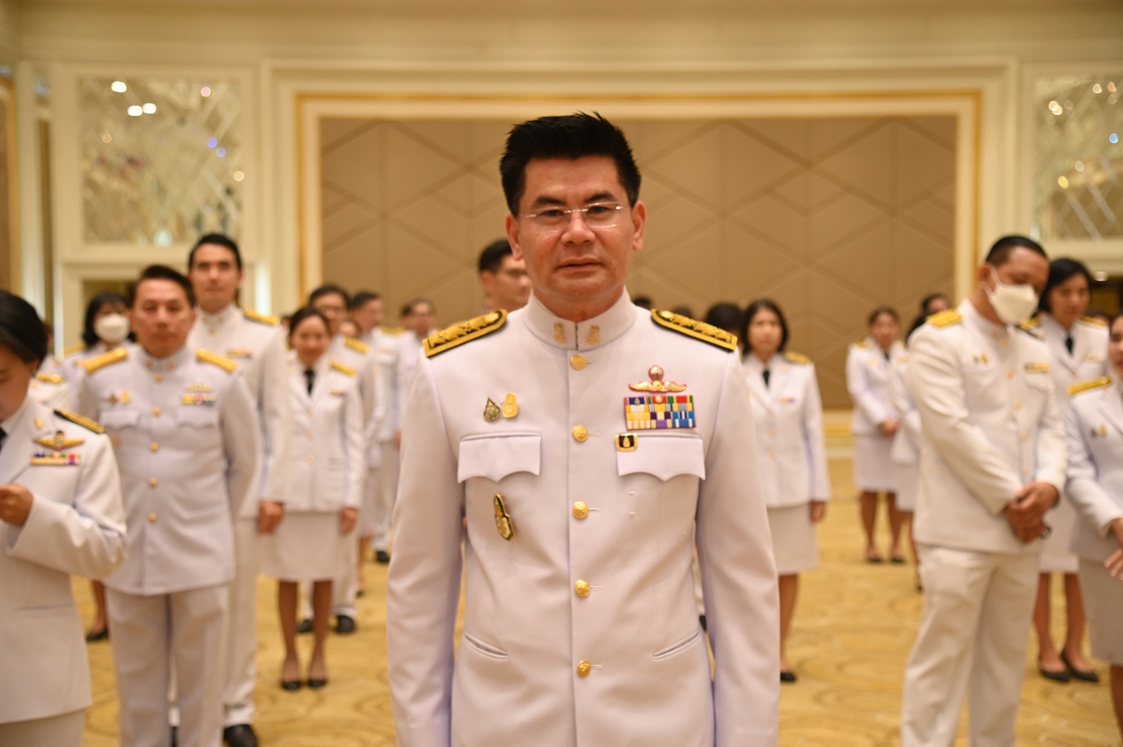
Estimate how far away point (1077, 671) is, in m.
5.938
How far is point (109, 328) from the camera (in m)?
6.850
